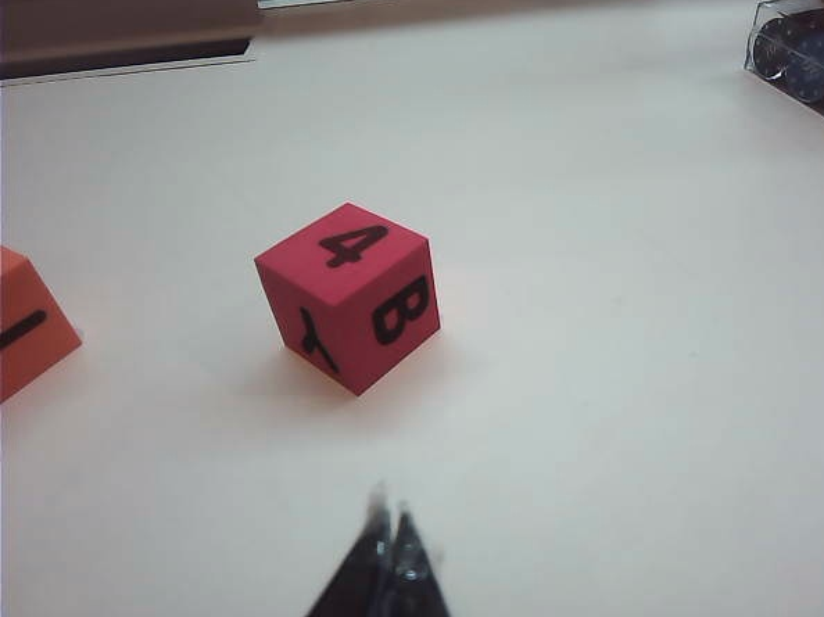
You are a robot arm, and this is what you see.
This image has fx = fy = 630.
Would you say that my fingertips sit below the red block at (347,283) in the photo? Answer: Yep.
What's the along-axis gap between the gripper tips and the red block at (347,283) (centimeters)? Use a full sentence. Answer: The approach-axis offset between the TCP and the red block at (347,283) is 13.9 centimeters.
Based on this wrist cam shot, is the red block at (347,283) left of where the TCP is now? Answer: Yep.
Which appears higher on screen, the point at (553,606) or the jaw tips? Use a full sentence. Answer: In the photo, the jaw tips appear higher than the point at (553,606).
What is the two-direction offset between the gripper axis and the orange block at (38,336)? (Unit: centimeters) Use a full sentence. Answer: The in-plane displacement from the gripper axis to the orange block at (38,336) amounts to 17.7 centimeters left and 8.4 centimeters down.
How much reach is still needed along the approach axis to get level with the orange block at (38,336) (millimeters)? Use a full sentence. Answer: The gripper's remaining advance to be level with the orange block at (38,336) is 160 millimeters.
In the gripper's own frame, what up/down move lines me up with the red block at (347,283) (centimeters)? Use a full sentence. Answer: The up/down offset of the red block at (347,283) from the tool axis, in the tool frame, is 4.3 centimeters down.
